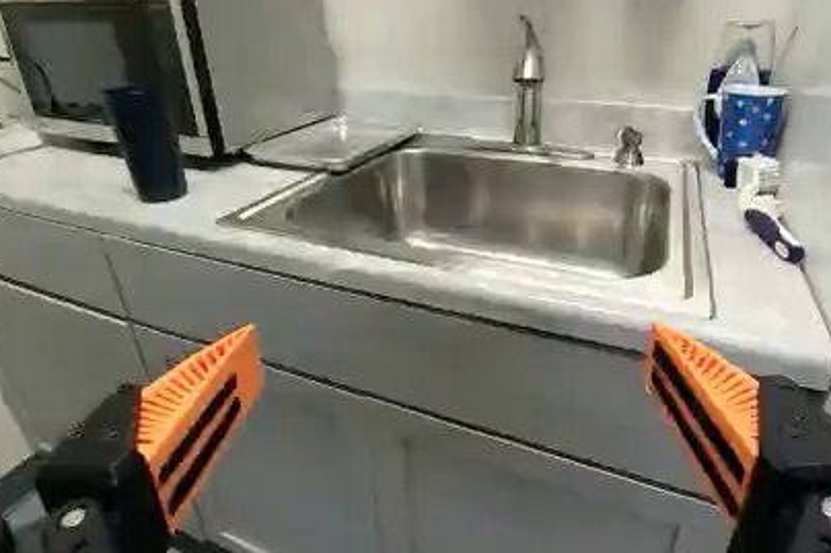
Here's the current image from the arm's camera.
**Question:** What distance separates the dark tumbler located at (134, 109) from the camera in metres?
**Answer:** 0.665 m.

**Question:** What is the distance between the blue mug located at (747, 105) and the microwave located at (235, 52), measured point to point in metres?
**Answer:** 0.834 m.

